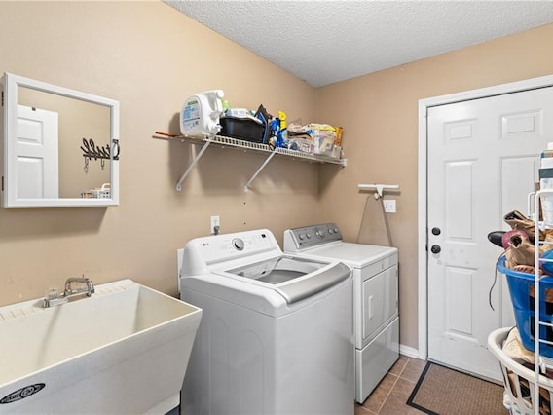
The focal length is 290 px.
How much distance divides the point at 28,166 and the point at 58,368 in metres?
0.82

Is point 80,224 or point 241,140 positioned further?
point 241,140

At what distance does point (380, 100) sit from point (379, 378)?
2238 millimetres

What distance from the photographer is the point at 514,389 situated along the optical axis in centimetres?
88

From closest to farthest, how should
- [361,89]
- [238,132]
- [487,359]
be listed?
[238,132], [487,359], [361,89]

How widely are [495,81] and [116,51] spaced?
2.44 m

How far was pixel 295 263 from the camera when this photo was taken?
1906 mm

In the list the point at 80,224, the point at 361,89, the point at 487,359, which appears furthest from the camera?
the point at 361,89

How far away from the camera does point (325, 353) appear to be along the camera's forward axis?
1452mm

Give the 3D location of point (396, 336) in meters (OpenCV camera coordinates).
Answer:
(0.99, 1.06, 2.38)

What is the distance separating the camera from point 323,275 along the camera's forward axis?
5.02 feet

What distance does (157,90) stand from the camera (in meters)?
1.68

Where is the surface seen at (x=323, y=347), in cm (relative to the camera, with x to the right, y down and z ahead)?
(23, 69, 144)

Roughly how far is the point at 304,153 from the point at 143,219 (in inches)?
50.0

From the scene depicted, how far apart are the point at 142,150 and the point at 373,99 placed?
2.00 metres

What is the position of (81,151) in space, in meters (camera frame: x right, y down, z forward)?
(-0.88, -0.25, 1.36)

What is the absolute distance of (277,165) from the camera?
2.51 metres

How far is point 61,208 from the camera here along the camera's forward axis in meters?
1.34

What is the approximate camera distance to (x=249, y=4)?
1.72 m

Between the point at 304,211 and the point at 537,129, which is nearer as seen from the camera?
the point at 537,129

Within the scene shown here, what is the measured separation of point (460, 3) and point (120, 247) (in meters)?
2.33

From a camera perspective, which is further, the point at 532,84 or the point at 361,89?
the point at 361,89

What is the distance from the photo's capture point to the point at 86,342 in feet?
4.22
